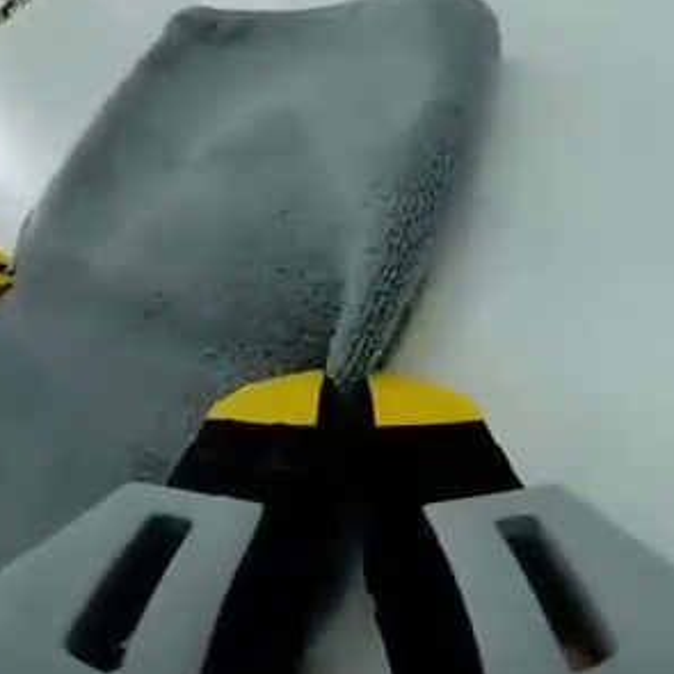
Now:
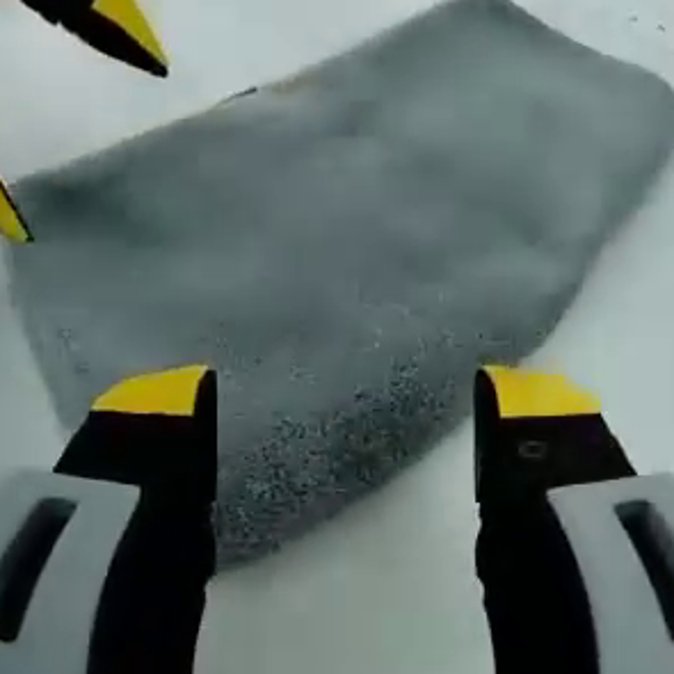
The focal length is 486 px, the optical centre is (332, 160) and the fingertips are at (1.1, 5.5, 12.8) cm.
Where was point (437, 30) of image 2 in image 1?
[150, 90]
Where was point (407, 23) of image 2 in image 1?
[110, 103]
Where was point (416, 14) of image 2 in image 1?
[118, 87]
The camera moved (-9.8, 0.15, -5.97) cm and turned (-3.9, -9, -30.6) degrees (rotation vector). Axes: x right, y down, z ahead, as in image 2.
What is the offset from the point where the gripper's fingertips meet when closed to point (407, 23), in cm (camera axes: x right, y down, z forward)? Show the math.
Match in image 1: (110, 103)
Lens distortion: too large to triangulate
Depth by eye ≈ 31.3 cm
Right of the camera ≈ 5.0 cm
Down from the camera ≈ -9.1 cm
Offset = (right, down, depth) - fingertips = (5.0, -9.1, 31.3) - (1.1, 5.5, 12.8) = (3.9, -14.6, 18.5) cm
Between the fingers? no
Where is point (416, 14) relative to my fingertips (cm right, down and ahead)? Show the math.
Match in image 1: (118, 87)
Lens distortion: too large to triangulate
Depth by eye ≈ 32.3 cm
Right of the camera ≈ 5.8 cm
Down from the camera ≈ -10.1 cm
Offset = (right, down, depth) - fingertips = (5.8, -10.1, 32.3) - (1.1, 5.5, 12.8) = (4.7, -15.6, 19.5) cm
Between the fingers? no
